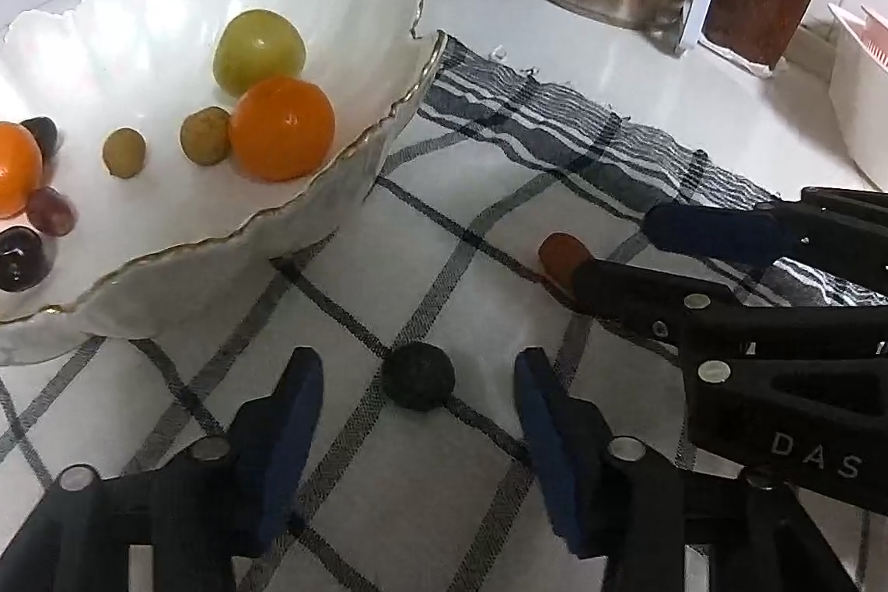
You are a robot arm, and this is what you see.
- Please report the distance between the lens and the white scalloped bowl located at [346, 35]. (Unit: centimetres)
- 23.0 centimetres
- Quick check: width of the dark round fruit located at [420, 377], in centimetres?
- 2.3 centimetres
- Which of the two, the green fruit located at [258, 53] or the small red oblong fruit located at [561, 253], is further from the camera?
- the green fruit
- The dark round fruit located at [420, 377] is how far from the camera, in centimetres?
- 13.6 centimetres
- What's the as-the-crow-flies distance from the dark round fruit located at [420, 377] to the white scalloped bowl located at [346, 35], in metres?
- 0.176 metres
